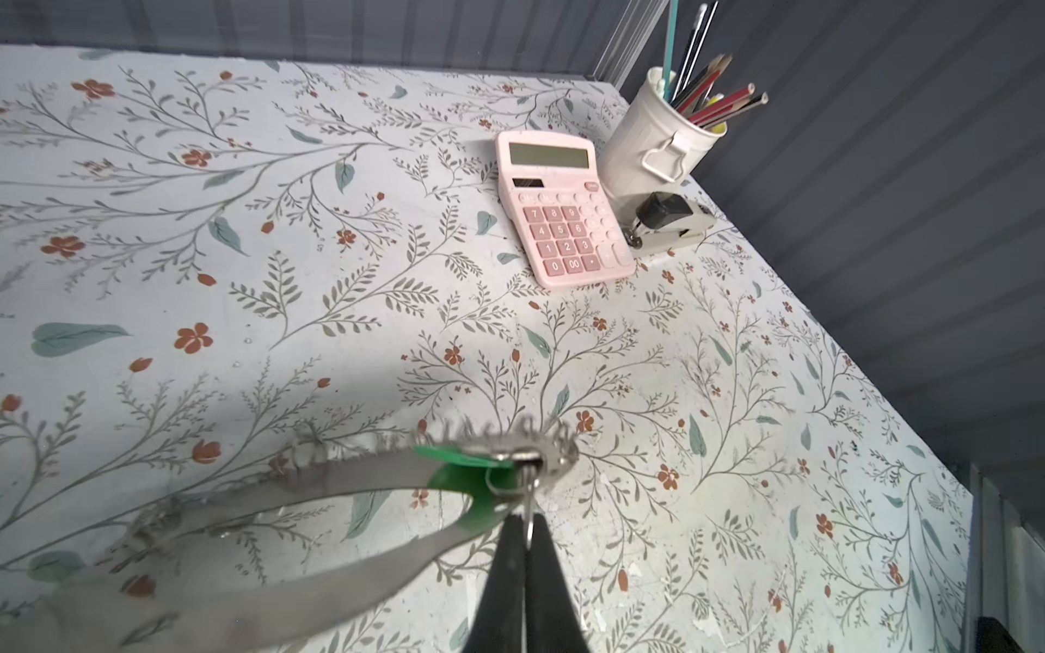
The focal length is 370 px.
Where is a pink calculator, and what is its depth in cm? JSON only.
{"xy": [553, 198], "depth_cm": 34.6}
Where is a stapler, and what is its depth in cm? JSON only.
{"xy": [669, 225], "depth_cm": 38.1}
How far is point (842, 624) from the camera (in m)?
0.274
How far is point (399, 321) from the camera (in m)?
0.251
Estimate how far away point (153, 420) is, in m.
0.176
